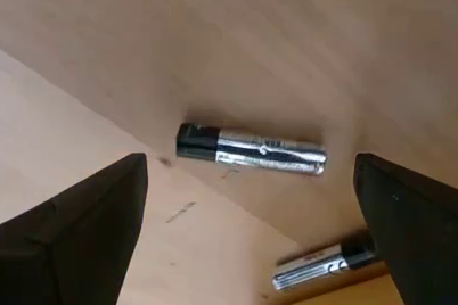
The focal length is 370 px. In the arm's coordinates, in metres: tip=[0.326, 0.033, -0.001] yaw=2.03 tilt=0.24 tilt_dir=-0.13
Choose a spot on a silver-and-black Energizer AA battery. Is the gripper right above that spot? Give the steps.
Silver-and-black Energizer AA battery: pixel (206, 143)
Where the gripper would land: (261, 160)
Offset right in the image ≈ -0.017 m
Offset up in the image ≈ 0.005 m
Image right, in the arm's axes = (cos(yaw), sin(yaw)) = (cos(2.03), sin(2.03)) = (-0.443, 0.896)
Image up, in the arm's axes = (-sin(yaw), cos(yaw)) = (-0.896, -0.443)
Move = offset right × image right + offset up × image up = -0.017 × (-0.443, 0.896) + 0.005 × (-0.896, -0.443) = (0.003, -0.017) m
Goal = tip + move = (0.326, 0.033) + (0.003, -0.017) = (0.329, 0.016) m
Distance to move = √(0.003² + (-0.017)²) = 0.017 m
Lined up (within 0.02 m)? 0.017 < 0.02, so yes
